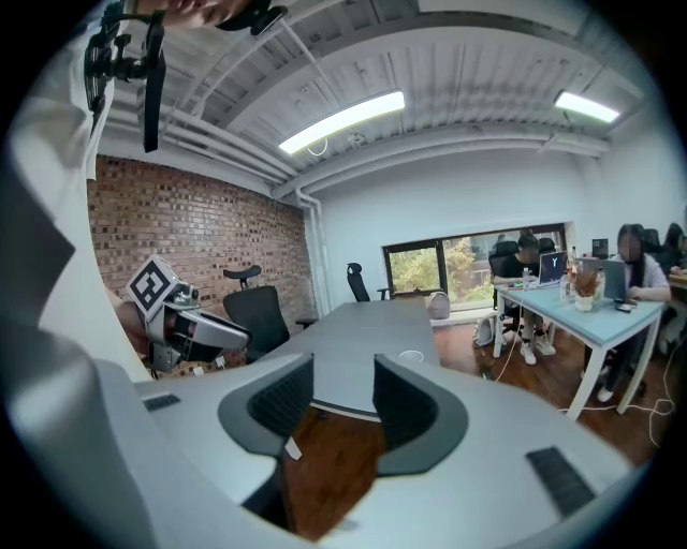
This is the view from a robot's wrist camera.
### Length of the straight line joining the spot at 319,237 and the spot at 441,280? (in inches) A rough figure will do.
83 inches.

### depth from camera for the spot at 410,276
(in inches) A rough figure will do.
100 inches.

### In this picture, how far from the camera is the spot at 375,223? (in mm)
2482 millimetres.

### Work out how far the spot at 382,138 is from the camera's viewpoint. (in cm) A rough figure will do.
200 centimetres.

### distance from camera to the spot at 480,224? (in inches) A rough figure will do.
75 inches.

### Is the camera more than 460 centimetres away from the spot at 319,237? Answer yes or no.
No.

